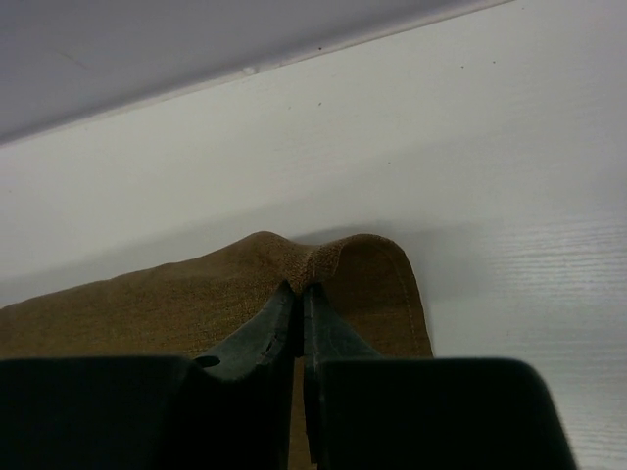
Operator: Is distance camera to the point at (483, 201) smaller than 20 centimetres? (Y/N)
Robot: N
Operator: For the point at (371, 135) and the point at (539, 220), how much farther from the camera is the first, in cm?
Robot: about 4.0 centimetres
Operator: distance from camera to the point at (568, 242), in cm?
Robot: about 22.3 centimetres
